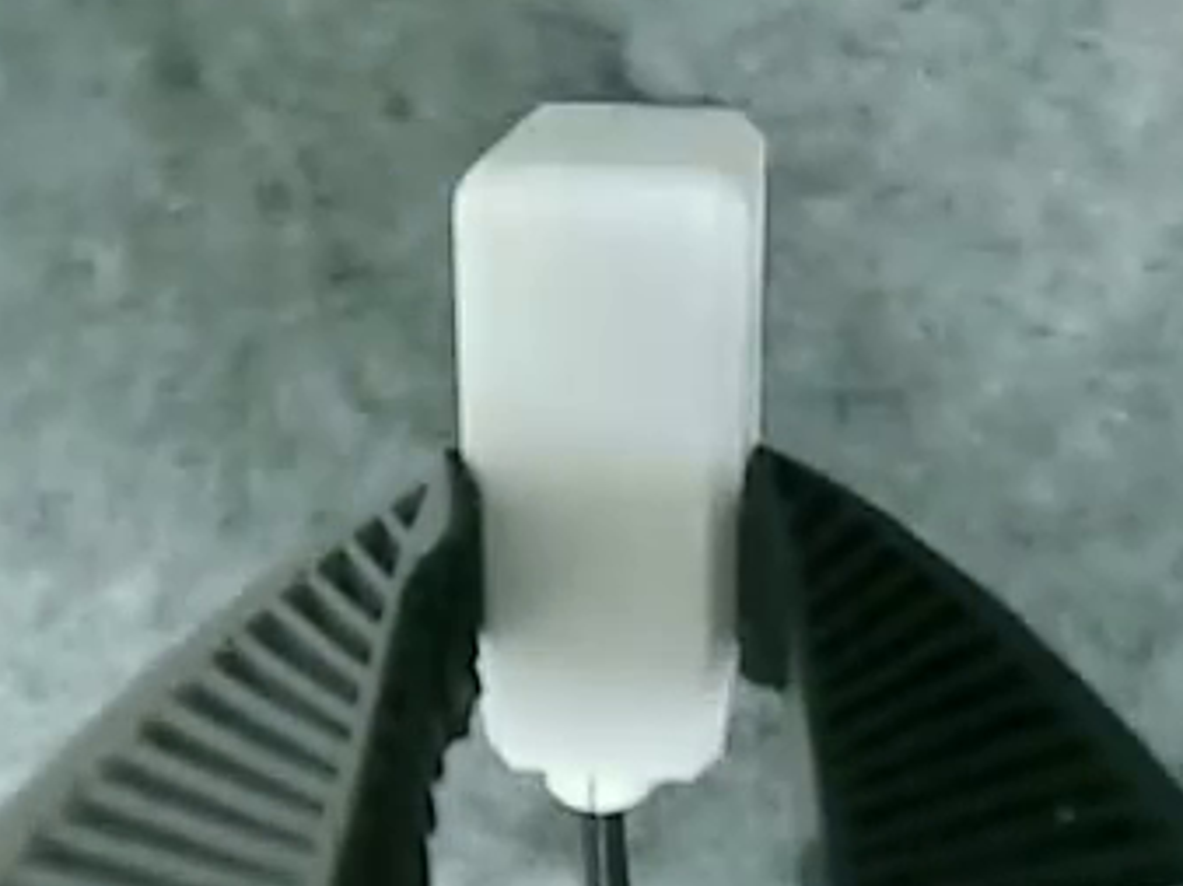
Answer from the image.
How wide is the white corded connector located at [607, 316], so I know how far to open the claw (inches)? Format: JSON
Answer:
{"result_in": 0.9}
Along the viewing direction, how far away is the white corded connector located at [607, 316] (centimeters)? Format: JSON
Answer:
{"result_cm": 11.5}
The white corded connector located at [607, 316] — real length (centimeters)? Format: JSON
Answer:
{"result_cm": 5.7}
